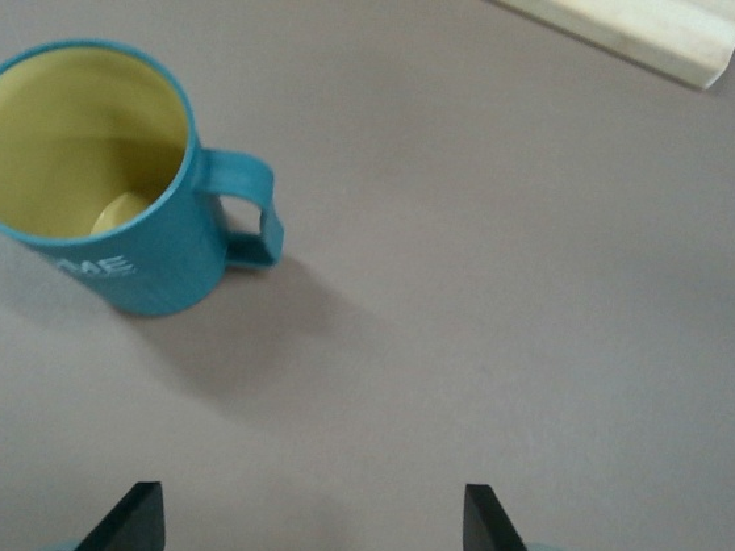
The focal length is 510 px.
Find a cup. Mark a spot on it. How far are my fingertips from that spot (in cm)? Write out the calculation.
Where the fingertips would meet: pixel (313, 514), depth ≈ 16.4 cm
Cup: pixel (80, 158), depth ≈ 23.3 cm
Forward = object depth − fingertip depth = 23.3 − 16.4 = 6.9 cm
Right of the fingertips ≈ -11.1 cm
Down from the fingertips ≈ -13.7 cm
Straight-line distance = √(forward² + right² + down²) = √(6.9² + (-11.1)² + (-13.7)²) = 18.9 cm
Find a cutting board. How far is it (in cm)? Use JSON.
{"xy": [685, 40], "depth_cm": 29.8}
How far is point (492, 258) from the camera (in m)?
0.274
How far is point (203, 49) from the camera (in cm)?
30.3
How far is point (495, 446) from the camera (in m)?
0.247
